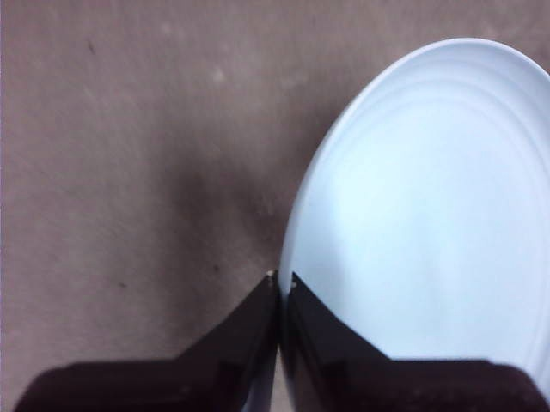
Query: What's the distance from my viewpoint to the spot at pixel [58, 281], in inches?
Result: 12.2
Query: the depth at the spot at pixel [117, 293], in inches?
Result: 12.3
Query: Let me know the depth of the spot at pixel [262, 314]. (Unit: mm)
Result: 99
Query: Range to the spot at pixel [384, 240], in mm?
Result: 167
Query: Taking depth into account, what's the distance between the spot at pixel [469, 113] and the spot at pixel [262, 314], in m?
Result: 0.141
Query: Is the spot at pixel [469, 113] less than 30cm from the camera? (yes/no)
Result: Yes
